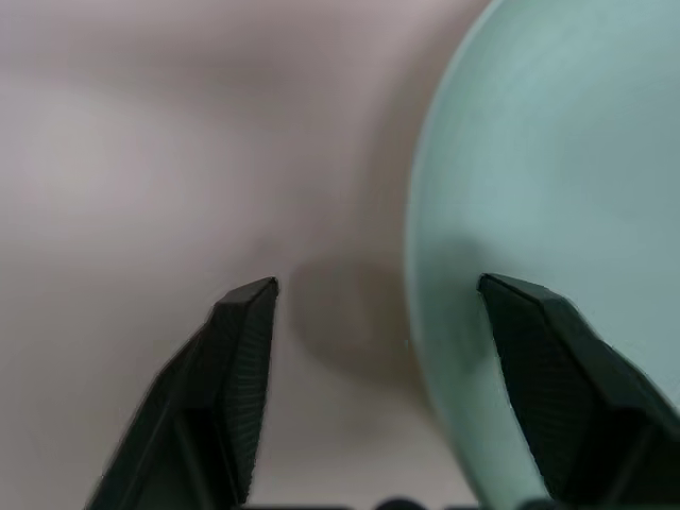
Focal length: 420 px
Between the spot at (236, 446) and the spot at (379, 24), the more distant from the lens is the spot at (379, 24).
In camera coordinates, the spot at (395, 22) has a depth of 5 inches.
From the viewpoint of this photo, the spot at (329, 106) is 5 inches away.
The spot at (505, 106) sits 4 inches from the camera.
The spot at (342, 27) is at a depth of 5 inches.
